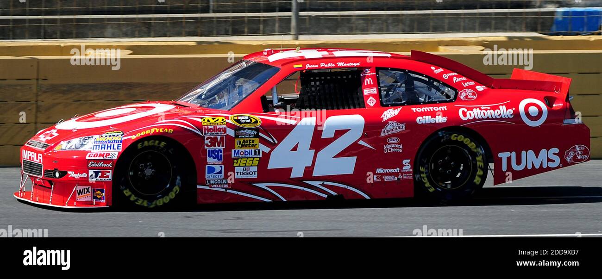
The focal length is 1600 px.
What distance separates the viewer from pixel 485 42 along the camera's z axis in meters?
22.6

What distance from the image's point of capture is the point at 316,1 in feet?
102

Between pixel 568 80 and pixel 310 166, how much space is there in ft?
10.1

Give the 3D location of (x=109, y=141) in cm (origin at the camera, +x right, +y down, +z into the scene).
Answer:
(-162, 2, 1355)

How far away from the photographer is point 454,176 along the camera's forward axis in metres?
15.2

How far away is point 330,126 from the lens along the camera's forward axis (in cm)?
1437

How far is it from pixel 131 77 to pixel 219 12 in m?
11.0

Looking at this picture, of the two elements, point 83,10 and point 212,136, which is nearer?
point 212,136

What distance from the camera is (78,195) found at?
13.6 meters

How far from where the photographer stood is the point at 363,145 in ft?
47.6

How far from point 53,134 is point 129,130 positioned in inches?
36.6

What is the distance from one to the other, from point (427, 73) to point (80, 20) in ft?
47.5

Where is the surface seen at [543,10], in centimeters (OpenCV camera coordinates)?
(440, -234, 2900)

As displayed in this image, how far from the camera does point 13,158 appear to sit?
19.7m

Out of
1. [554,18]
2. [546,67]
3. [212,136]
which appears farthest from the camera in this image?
[554,18]

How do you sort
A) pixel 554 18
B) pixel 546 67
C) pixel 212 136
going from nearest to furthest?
1. pixel 212 136
2. pixel 546 67
3. pixel 554 18

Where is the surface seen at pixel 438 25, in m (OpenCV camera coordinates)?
(2.37, -1.96, 27.52)

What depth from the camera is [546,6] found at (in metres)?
35.4

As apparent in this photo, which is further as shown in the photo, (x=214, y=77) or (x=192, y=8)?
(x=192, y=8)

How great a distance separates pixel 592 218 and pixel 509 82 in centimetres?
229

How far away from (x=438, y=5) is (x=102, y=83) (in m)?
14.7

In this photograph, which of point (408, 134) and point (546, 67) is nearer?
point (408, 134)

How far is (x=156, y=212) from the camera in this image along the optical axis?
13.9 m
